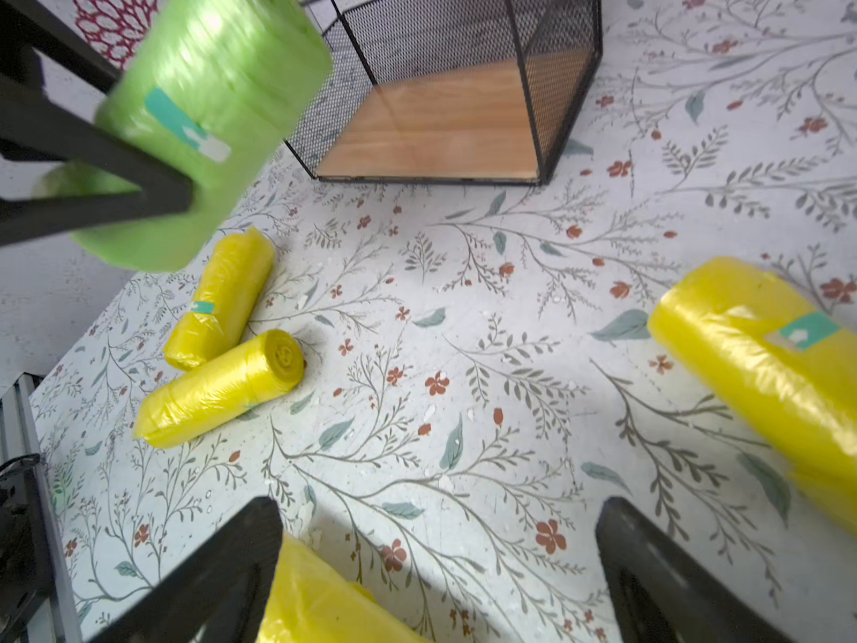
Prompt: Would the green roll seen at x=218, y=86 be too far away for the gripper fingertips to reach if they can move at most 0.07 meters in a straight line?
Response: Yes

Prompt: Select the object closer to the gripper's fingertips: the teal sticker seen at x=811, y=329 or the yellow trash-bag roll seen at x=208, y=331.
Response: The teal sticker

